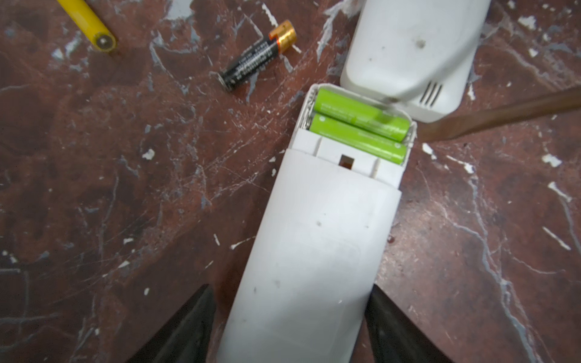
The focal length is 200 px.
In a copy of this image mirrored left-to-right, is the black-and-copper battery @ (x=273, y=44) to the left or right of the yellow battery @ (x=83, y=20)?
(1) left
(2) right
1
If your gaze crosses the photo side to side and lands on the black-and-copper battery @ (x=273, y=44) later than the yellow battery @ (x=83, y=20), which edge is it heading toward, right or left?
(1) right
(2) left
1
